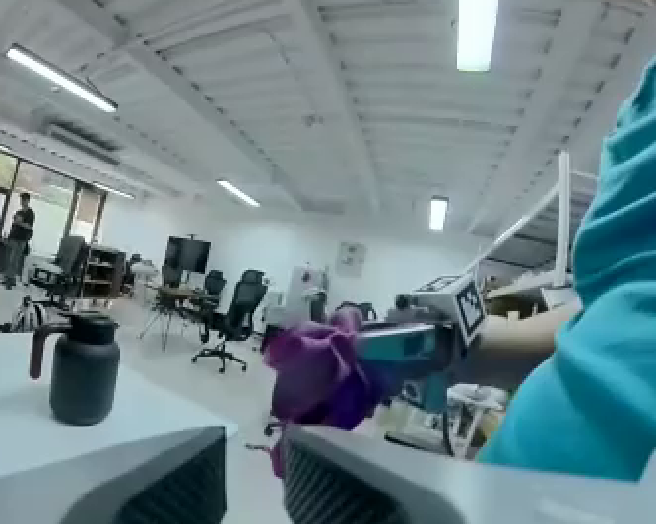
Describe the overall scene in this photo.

This is a bright indoor workspace with white walls, a white ceiling and long ceiling lights. A dark jug stands on a white table at the left, with office chairs and a monitor farther back. On the right, someone in a blue-green sleeve is near a device with a black-and-white marker and some purple fabric-like material.

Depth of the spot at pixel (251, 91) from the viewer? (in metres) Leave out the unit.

2.65

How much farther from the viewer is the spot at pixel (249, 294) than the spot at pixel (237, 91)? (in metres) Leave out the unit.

0.56

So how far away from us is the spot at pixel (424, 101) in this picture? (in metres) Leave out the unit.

2.49

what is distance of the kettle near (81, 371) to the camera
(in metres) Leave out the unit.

0.40

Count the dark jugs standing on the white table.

There is one dark jug on the white table.

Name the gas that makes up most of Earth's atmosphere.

Nitrogen makes up most of Earth's atmosphere.

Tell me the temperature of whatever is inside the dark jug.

I can't tell the temperature of its contents from a photo.

